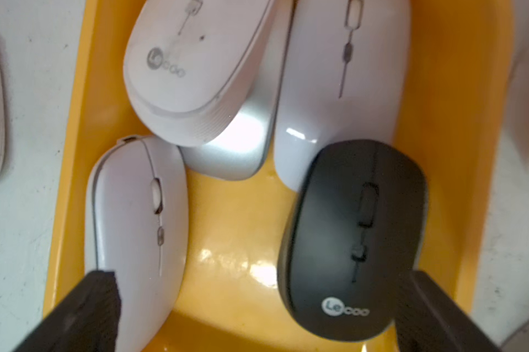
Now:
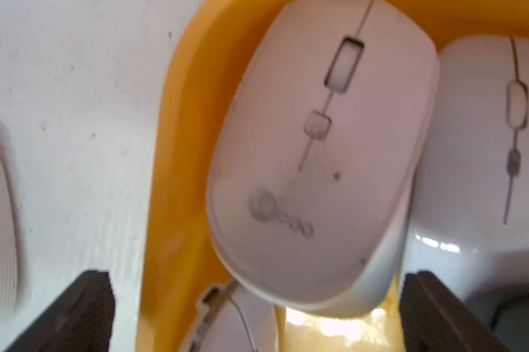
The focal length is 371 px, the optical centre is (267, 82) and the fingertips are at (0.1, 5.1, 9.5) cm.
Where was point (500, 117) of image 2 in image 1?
[341, 21]
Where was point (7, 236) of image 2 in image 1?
out of view
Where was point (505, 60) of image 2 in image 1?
out of view
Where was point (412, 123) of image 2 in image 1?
[257, 7]
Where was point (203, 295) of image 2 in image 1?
[122, 138]
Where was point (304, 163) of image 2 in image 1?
[182, 30]
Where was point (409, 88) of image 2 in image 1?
out of view
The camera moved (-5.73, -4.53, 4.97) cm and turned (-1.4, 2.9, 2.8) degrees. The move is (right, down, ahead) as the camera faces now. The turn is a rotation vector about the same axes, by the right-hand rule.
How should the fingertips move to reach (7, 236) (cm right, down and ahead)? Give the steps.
In image 1: out of view, so can't triangulate
Depth ≈ 17.9 cm
Right of the camera ≈ -12.6 cm
Down from the camera ≈ 6.9 cm
Offset = (right, down, depth) − fingertips = (-12.6, 6.9, 17.9) − (0.1, 5.1, 9.5) = (-12.7, 1.8, 8.4) cm
Between the fingers? no
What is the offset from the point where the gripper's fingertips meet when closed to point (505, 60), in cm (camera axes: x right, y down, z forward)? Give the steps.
In image 1: out of view, so can't triangulate
Depth ≈ 12.5 cm
Right of the camera = (x − centre x) × depth ÷ focal length = (505 − 267) × 12.5 ÷ 371 = 8.0 cm
Down from the camera = (y − centre y) × depth ÷ focal length = (60 − 82) × 12.5 ÷ 371 = -0.7 cm
Offset = (right, down, depth) − fingertips = (8.0, -0.7, 12.5) − (0.1, 5.1, 9.5) = (7.9, -5.8, 3.0) cm
Between the fingers? no
